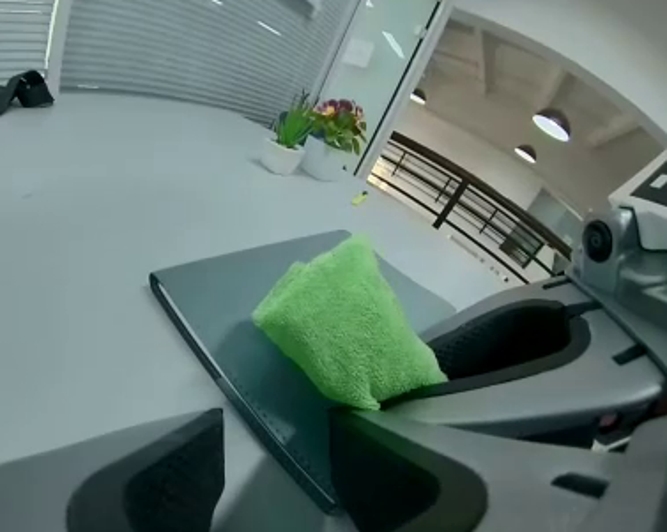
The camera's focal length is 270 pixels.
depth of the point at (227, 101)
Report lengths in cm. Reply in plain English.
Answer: From the viewpoint of this photo, the point at (227, 101) is 83.8 cm away.
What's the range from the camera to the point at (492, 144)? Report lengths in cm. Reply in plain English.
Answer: The point at (492, 144) lies at roughly 476.0 cm from the camera.
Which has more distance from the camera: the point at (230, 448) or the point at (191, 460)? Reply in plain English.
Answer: Of the point at (191, 460) and the point at (230, 448), the more distant from the viewpoint is the point at (230, 448).
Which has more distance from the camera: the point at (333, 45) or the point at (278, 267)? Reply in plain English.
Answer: Out of the point at (278, 267) and the point at (333, 45), the one further from the camera is the point at (333, 45).
